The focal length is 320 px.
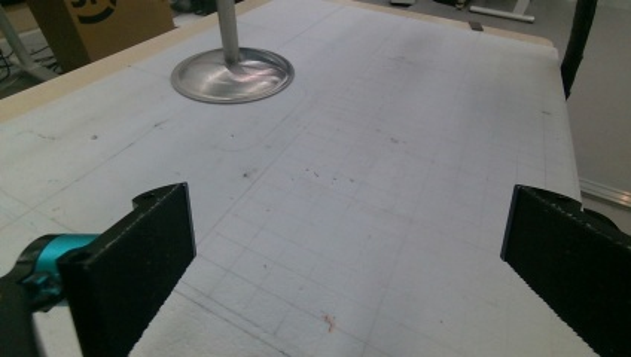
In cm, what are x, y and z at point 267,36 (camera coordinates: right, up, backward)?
(-7.4, 21.7, -49.2)

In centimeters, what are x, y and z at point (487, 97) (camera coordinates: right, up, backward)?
(20.7, 9.8, -38.8)

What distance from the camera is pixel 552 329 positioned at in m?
0.19

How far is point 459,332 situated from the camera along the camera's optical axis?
185 mm

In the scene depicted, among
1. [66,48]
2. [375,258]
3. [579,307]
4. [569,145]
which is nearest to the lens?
[579,307]

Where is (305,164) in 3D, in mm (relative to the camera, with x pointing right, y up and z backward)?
(-9, 12, -285)

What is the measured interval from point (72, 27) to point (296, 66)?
1.37 metres

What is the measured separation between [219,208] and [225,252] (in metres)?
0.04

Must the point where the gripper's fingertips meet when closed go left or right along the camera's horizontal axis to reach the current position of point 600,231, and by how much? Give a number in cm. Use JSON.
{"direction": "right", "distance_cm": 4.3}

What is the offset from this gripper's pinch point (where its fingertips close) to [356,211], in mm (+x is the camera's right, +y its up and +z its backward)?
(22, -18, -135)

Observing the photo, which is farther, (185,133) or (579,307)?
(185,133)

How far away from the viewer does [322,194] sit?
26.0cm

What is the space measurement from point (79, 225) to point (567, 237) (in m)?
0.27

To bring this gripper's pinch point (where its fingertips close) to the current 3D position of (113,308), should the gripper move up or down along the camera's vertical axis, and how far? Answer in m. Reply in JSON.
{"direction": "down", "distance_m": 0.017}

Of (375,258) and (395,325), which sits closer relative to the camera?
(395,325)

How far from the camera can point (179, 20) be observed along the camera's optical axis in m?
2.02

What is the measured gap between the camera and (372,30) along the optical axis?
0.53 m

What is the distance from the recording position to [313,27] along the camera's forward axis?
20.79 inches

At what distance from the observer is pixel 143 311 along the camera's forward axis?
0.07m

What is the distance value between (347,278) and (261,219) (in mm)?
76

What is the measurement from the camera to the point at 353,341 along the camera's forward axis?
0.18m

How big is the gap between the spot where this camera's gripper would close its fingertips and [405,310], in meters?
0.12

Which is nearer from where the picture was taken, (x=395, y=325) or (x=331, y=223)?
(x=395, y=325)

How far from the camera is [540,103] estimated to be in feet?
1.26

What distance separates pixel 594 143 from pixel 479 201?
58.11 inches

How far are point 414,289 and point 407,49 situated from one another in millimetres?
388

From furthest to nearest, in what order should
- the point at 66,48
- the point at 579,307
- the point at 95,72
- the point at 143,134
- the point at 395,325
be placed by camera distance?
the point at 66,48 > the point at 95,72 > the point at 143,134 > the point at 395,325 > the point at 579,307
